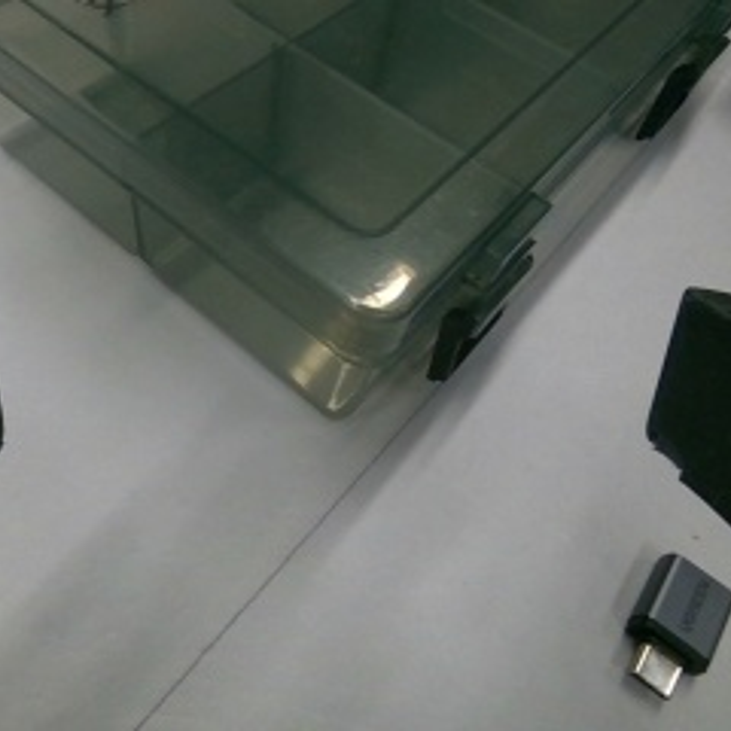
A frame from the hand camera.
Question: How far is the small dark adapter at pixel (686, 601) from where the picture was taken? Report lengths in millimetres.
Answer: About 131 mm from the camera.

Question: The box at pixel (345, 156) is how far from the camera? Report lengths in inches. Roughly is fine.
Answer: Roughly 5 in from the viewpoint.

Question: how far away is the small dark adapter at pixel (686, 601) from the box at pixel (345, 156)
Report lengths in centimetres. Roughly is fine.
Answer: About 11 cm, straight-line.

